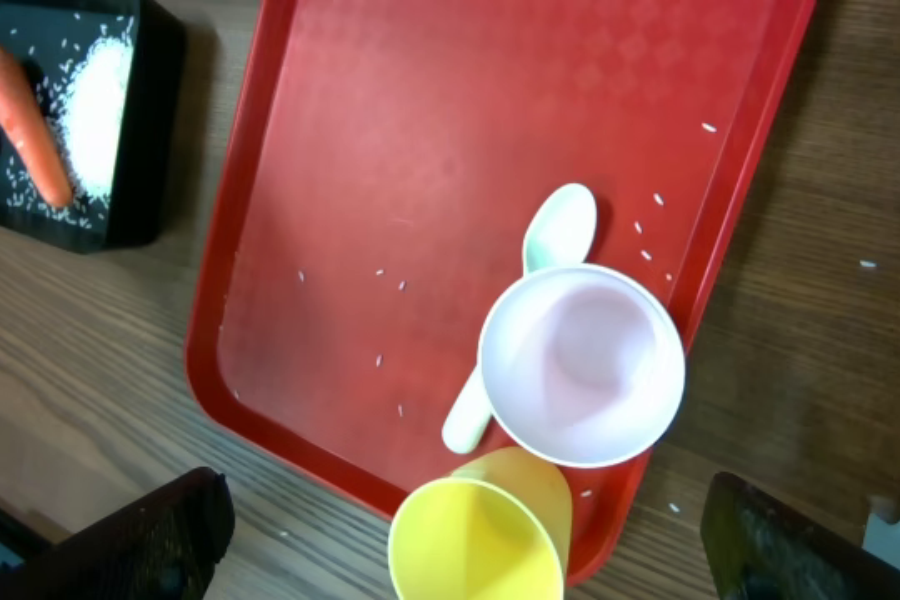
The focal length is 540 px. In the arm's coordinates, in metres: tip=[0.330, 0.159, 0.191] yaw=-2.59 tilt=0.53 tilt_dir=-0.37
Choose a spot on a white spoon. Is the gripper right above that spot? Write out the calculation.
White spoon: at (560, 232)
Where the gripper would land: (591, 363)
Offset right in the picture ≈ -0.014 m
Offset up in the picture ≈ 0.067 m
Picture right, in the arm's axes = (cos(yaw), sin(yaw)) = (cos(-2.59), sin(-2.59)) = (-0.852, -0.524)
Picture up, in the arm's axes = (-sin(yaw), cos(yaw)) = (0.524, -0.852)
Move = offset right * picture right + offset up * picture up = -0.014 * (-0.852, -0.524) + 0.067 * (0.524, -0.852) = (0.047, -0.050) m
Goal = tip + move = (0.330, 0.159) + (0.047, -0.050) = (0.377, 0.109) m
Length of the move = sqrt(0.047^2 + (-0.050)^2) = 0.069 m
Lined up (within 0.02 m)? 0.069 >= 0.02, so no
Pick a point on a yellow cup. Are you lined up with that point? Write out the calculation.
Yellow cup: at (479, 534)
Where the gripper would land: (591, 363)
Offset right in the picture ≈ -0.058 m
Offset up in the picture ≈ -0.094 m
Picture right, in the arm's axes = (cos(yaw), sin(yaw)) = (cos(-2.59), sin(-2.59)) = (-0.852, -0.524)
Picture up, in the arm's axes = (-sin(yaw), cos(yaw)) = (0.524, -0.852)
Move = offset right * picture right + offset up * picture up = -0.058 * (-0.852, -0.524) + (-0.094) * (0.524, -0.852) = (0.000, 0.110) m
Goal = tip + move = (0.330, 0.159) + (0.000, 0.110) = (0.330, 0.269) m
Length of the move = sqrt(0.000^2 + 0.110^2) = 0.110 m
Lined up (within 0.02 m)? 0.110 >= 0.02, so no
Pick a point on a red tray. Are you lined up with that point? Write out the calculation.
Red tray: at (427, 109)
Where the gripper would land: (591, 363)
Offset right in the picture ≈ -0.093 m
Offset up in the picture ≈ 0.143 m
Picture right, in the arm's axes = (cos(yaw), sin(yaw)) = (cos(-2.59), sin(-2.59)) = (-0.852, -0.524)
Picture up, in the arm's axes = (-sin(yaw), cos(yaw)) = (0.524, -0.852)
Move = offset right * picture right + offset up * picture up = -0.093 * (-0.852, -0.524) + 0.143 * (0.524, -0.852) = (0.154, -0.073) m
Goal = tip + move = (0.330, 0.159) + (0.154, -0.073) = (0.484, 0.086) m
Length of the move = sqrt(0.154^2 + (-0.073)^2) = 0.170 m
Lined up (within 0.02 m)? 0.170 >= 0.02, so no
